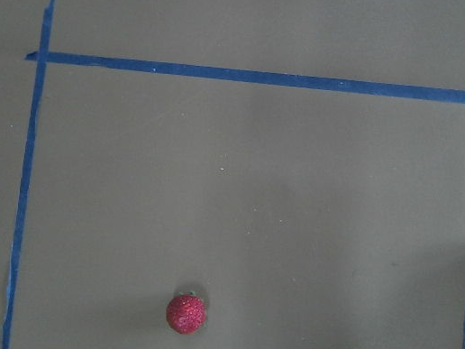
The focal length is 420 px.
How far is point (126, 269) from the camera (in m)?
0.371
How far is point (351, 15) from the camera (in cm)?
34.4
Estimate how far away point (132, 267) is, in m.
0.371
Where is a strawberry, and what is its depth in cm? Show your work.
Location: (185, 310)
Edges: (172, 299), (199, 327)
Size in the image = √((199 − 172)² + (327 − 299)²) = 39 px
Actual size ≈ 3.2 cm
Depth = focal length × actual size / size in the image = 420 × 3.2 / 39 = 34.5 cm
